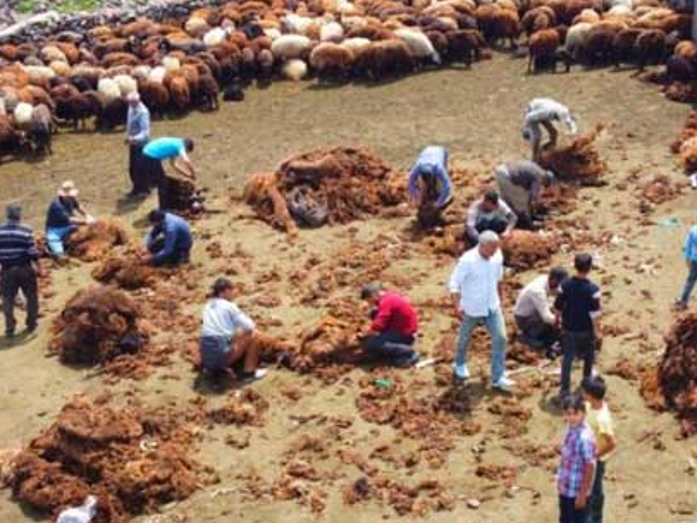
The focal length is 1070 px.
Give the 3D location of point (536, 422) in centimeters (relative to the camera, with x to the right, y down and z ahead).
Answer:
(201, 173, 1154)

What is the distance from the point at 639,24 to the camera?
25708mm

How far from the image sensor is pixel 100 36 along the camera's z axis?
29.4m

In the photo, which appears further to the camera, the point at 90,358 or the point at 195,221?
the point at 195,221

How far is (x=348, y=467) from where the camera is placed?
11047mm

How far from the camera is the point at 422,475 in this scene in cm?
1078

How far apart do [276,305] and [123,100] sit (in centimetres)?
1104

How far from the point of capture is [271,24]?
29128mm

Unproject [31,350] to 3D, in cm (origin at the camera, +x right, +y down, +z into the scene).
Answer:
(-421, 118, 1429)

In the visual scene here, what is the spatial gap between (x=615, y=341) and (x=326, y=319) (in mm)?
3632

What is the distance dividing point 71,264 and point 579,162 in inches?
342

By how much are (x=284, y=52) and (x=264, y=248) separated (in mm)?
11638

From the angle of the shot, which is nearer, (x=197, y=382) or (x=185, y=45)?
(x=197, y=382)

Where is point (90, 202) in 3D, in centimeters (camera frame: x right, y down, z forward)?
(-477, -110, 1985)

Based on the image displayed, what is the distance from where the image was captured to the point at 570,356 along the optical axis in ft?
37.9

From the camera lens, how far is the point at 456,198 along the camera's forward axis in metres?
18.1

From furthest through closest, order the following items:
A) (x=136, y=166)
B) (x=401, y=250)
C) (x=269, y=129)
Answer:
(x=269, y=129) → (x=136, y=166) → (x=401, y=250)

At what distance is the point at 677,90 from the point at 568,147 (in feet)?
18.7

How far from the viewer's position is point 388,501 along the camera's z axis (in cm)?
1040

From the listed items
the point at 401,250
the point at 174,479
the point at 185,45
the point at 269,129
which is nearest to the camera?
the point at 174,479

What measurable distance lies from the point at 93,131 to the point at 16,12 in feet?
67.2

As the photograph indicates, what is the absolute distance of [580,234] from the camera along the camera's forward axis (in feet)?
53.7

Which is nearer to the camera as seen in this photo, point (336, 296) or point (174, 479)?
point (174, 479)
